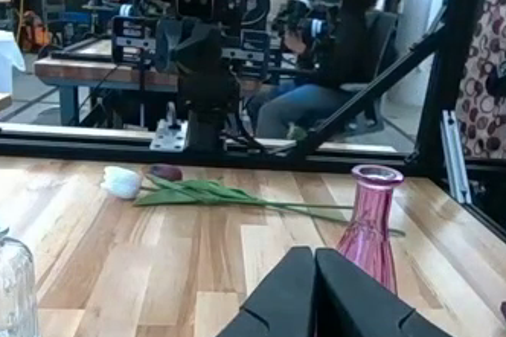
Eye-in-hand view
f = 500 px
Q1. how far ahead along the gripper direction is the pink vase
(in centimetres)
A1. 20.3 cm.

